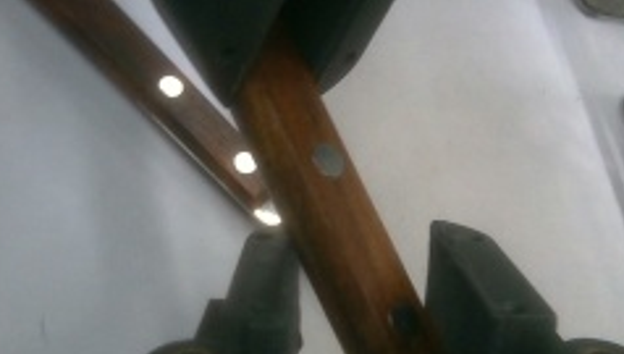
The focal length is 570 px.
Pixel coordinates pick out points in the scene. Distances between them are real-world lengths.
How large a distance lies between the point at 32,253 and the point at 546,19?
0.22m

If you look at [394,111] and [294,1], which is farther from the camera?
[394,111]

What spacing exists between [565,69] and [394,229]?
123mm

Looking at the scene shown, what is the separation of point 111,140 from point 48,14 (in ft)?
0.12

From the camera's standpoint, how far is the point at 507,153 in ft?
0.68

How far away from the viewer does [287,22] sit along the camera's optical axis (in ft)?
0.34

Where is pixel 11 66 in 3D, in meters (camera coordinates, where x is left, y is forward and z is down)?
(0.074, 0.143, -0.027)

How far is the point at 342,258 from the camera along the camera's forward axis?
8.9cm

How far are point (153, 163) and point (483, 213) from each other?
0.11m

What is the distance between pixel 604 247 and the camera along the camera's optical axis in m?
0.21

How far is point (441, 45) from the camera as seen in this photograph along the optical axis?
215 mm

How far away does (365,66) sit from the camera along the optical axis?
0.19 meters

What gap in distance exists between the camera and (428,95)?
0.20m

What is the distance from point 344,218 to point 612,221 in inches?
6.60

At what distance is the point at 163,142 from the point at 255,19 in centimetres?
7.6

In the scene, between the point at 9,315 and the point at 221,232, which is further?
the point at 221,232

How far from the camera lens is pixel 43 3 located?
146 millimetres

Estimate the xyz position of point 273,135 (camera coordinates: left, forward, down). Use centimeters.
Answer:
(0.6, 9.3, -0.7)

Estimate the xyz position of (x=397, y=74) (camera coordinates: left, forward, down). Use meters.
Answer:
(-0.029, 0.199, -0.035)

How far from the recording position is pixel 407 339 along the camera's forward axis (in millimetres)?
75

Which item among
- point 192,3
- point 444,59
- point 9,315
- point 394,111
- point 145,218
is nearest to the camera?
point 192,3

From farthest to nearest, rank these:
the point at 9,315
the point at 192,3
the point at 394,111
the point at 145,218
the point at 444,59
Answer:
1. the point at 444,59
2. the point at 394,111
3. the point at 145,218
4. the point at 9,315
5. the point at 192,3

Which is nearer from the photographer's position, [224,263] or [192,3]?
[192,3]
